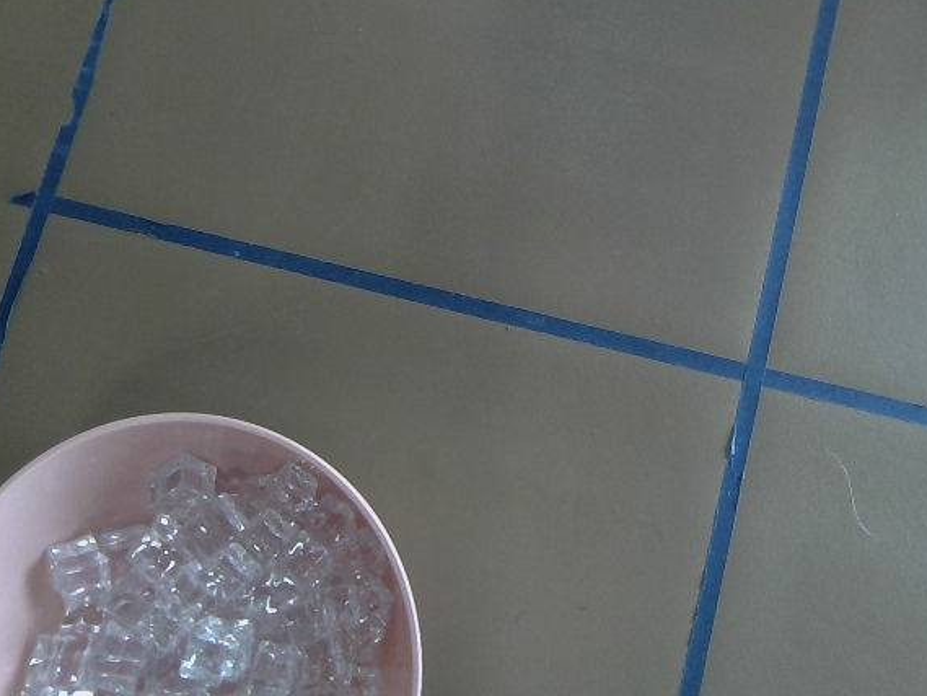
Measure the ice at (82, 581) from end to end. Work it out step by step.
Real span ≈ 3.0 cm
Opposite edges: (71, 542), (90, 604)
Span in the image = √((90 − 71)² + (604 − 542)²) = 65 px
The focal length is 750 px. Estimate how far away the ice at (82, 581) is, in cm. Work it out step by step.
Distance from the camera = focal length × real span ÷ span in the image = 750 × 3.0 ÷ 65 = 34.6 cm
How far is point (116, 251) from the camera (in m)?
0.414
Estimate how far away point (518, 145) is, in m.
0.422
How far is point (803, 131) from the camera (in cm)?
42.2
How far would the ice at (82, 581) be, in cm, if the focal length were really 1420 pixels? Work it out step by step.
Distance from the camera = focal length × real span ÷ span in the image = 1420 × 3.0 ÷ 65 = 65.5 cm
